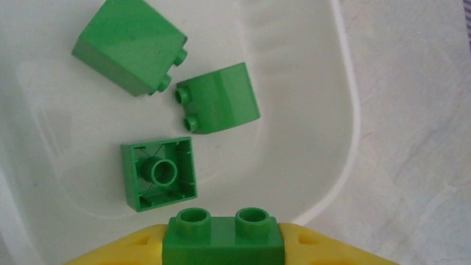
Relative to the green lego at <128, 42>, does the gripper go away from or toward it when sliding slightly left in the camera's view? toward
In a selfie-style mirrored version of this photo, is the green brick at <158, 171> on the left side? no
